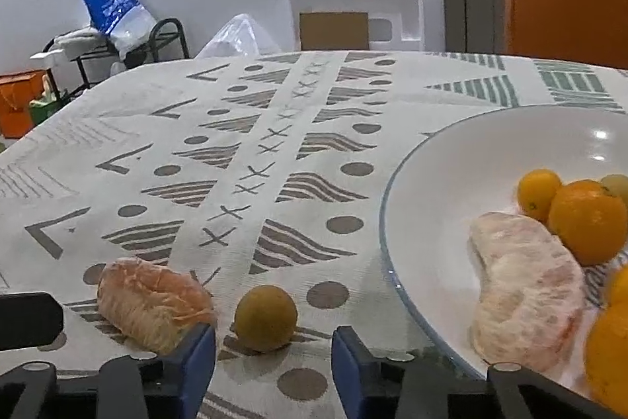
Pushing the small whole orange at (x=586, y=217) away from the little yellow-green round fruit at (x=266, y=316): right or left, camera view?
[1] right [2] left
[1] right
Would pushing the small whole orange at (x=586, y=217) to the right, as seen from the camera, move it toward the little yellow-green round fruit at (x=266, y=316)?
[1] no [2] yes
[1] no
